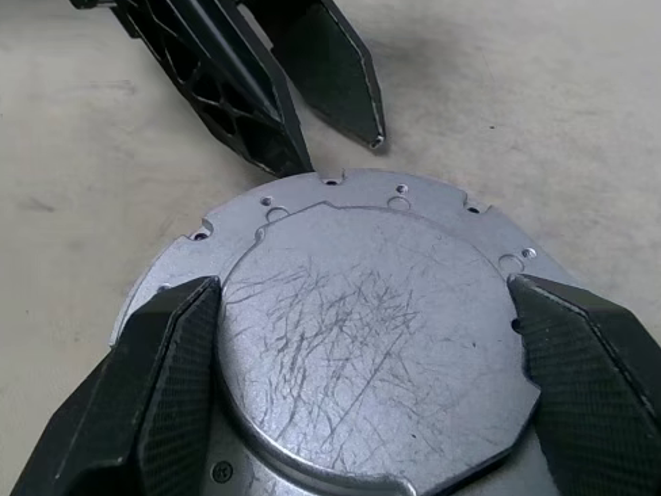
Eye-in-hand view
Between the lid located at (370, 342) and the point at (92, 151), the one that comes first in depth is the lid located at (370, 342).
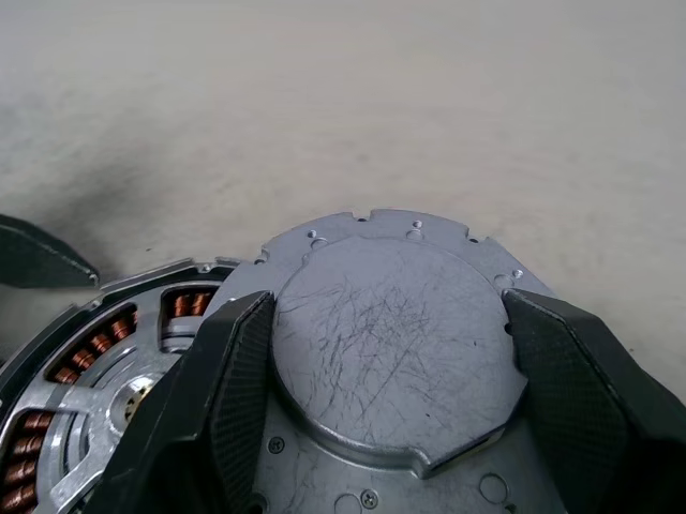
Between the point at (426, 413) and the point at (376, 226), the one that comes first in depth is the point at (426, 413).
